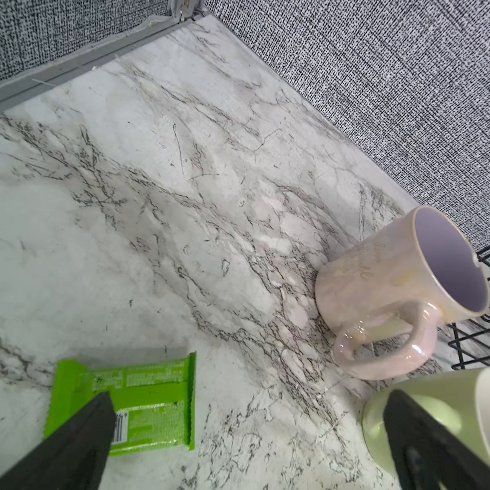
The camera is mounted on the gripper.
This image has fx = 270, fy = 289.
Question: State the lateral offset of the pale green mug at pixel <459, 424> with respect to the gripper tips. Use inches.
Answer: right by 5.3 in

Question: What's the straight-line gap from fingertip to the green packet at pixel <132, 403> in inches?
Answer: ~4.0 in

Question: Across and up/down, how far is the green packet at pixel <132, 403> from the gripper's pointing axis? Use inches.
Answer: left by 2.6 in / down by 2.4 in

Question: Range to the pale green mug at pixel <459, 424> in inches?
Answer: ~6.7 in

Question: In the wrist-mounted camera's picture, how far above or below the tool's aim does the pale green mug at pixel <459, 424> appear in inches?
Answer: down by 3.1 in

